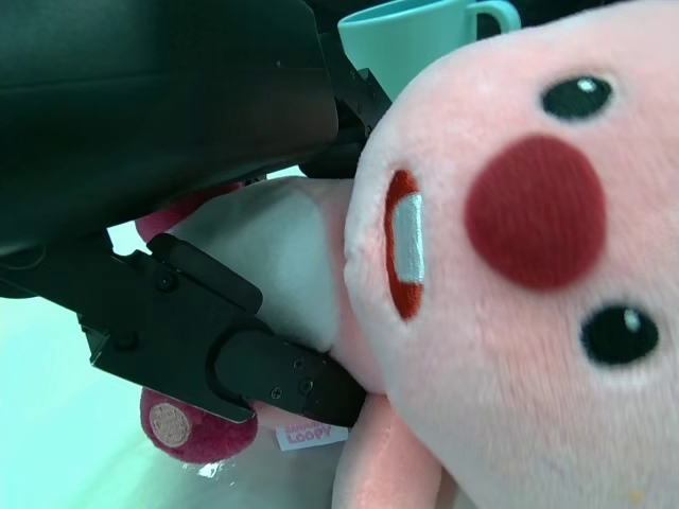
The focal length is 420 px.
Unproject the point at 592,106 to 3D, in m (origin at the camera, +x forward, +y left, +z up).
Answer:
(0.060, -0.036, 0.021)

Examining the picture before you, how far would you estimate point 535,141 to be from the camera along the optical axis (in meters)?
0.063

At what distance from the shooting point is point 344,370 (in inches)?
4.13

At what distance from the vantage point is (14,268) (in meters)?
0.067

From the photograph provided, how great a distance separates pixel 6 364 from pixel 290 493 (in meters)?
0.175

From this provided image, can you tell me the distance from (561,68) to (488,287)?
0.036 meters

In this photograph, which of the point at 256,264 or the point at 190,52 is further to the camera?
the point at 256,264

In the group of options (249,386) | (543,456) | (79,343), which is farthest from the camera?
(79,343)

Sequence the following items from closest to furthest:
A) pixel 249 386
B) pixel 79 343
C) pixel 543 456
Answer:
pixel 543 456 < pixel 249 386 < pixel 79 343

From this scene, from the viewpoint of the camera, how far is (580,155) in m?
0.059

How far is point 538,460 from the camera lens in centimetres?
6.1

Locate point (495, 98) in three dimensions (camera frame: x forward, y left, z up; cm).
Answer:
(6.9, -2.5, 2.6)

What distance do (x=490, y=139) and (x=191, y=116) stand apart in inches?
1.89

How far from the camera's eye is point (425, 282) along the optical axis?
6.9 centimetres

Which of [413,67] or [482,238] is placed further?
[413,67]

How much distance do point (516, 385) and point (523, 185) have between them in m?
0.030

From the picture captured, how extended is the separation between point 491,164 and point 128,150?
0.181 feet

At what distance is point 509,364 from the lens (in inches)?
2.44

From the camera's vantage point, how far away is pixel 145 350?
0.080 meters

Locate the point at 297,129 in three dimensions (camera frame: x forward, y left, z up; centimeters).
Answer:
(8.4, 0.9, 2.5)

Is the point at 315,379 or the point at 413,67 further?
the point at 413,67

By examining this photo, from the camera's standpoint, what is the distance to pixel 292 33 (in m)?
0.082

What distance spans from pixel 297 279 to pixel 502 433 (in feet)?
0.177
